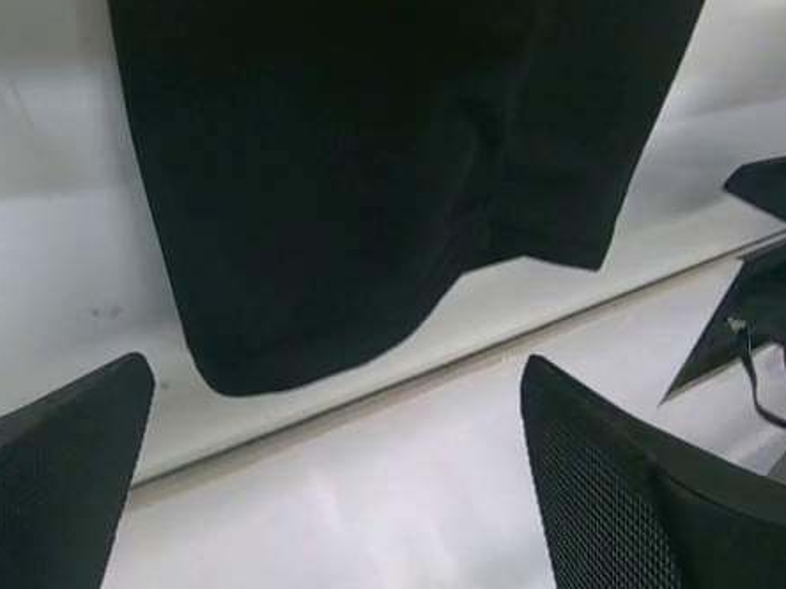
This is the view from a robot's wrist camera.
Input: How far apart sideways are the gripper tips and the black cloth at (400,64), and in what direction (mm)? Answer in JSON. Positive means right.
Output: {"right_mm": 16}
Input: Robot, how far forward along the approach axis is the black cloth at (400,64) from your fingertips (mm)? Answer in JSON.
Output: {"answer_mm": 75}
